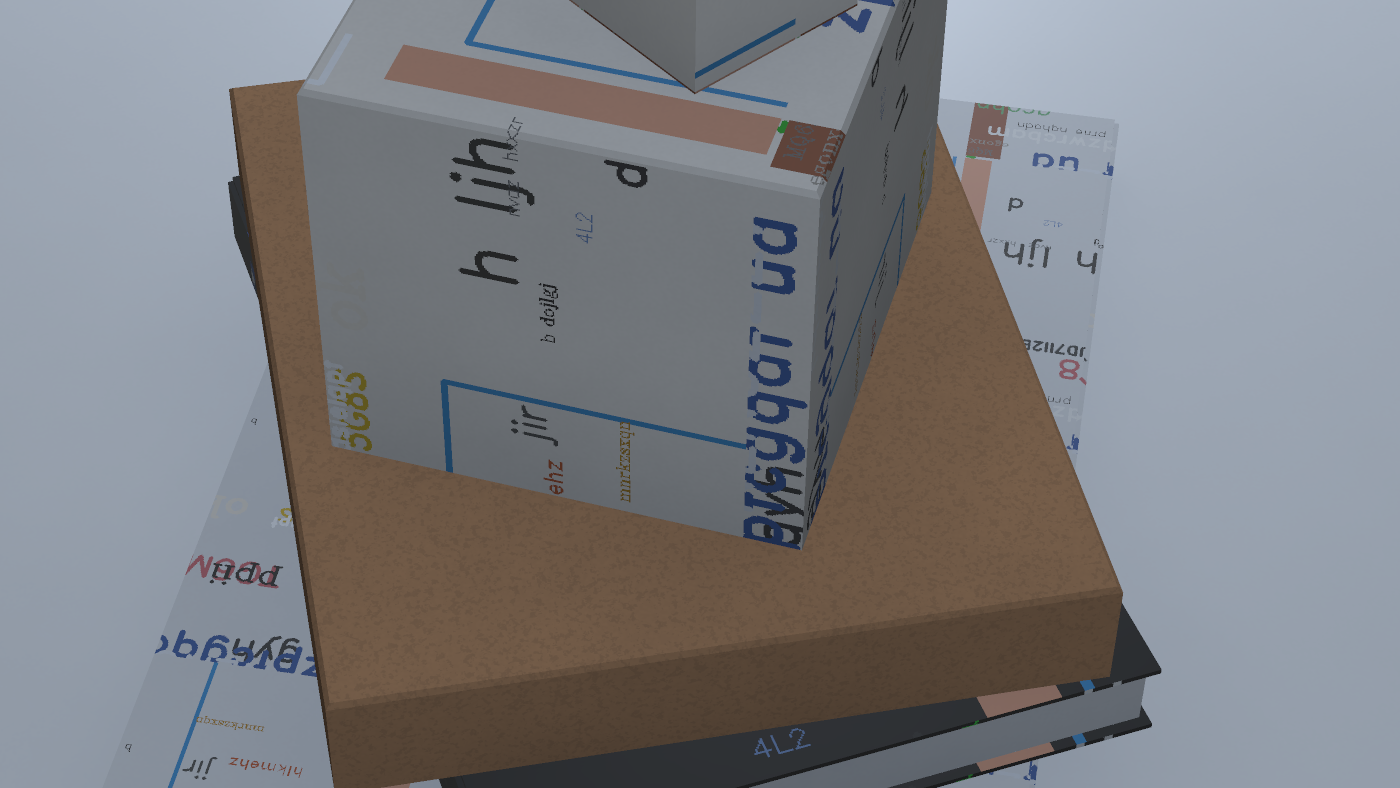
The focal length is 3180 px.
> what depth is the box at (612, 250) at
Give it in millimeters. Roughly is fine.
Its depth is about 483 mm.
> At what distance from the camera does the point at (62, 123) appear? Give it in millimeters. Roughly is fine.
The depth is 674 mm.
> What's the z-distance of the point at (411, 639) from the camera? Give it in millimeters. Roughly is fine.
Looks like 505 mm.
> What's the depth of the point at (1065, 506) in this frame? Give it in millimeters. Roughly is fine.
527 mm, roughly.
